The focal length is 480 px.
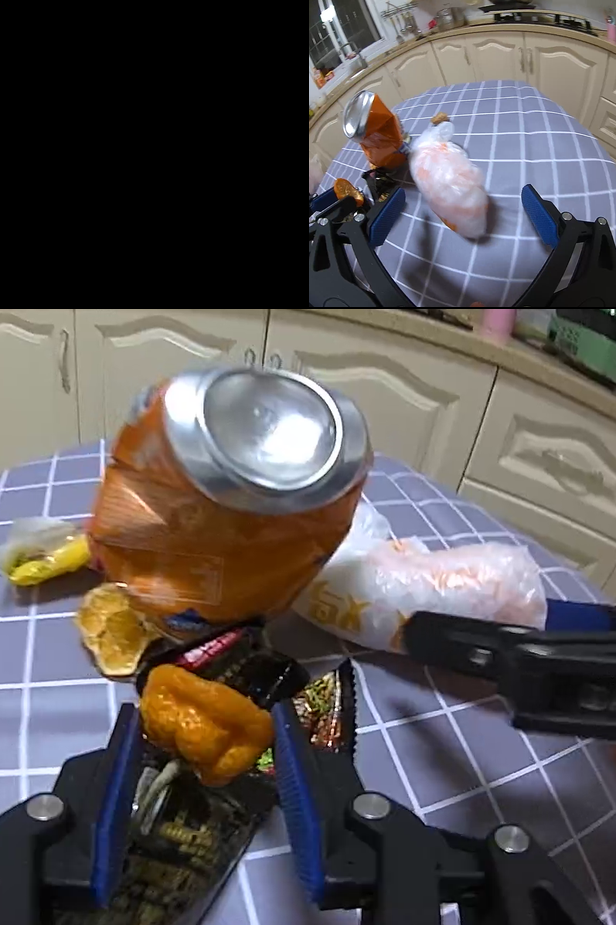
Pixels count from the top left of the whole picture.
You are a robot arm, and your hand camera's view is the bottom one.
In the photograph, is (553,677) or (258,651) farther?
(258,651)

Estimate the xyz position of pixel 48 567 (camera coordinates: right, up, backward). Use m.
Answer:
(-0.114, 0.022, -0.187)

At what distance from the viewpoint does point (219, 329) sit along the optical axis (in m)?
0.738

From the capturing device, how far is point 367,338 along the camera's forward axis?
2.331 feet

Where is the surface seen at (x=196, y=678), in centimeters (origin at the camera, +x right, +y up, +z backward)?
(-2.8, -1.6, -11.9)

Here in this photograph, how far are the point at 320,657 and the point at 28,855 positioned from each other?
15.7cm

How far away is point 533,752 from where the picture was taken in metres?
0.193

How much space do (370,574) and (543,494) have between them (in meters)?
0.798

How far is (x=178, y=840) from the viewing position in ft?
0.396

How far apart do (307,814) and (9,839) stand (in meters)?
0.052

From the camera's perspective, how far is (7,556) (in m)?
0.183

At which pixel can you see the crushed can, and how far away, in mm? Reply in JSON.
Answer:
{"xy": [232, 513], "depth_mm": 140}

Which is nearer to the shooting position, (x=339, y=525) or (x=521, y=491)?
(x=339, y=525)

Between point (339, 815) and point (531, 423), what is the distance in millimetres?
862

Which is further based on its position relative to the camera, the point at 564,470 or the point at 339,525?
the point at 564,470

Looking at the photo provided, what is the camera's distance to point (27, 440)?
3.133ft

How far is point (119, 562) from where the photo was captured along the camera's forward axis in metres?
0.156

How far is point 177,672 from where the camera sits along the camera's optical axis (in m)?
0.119
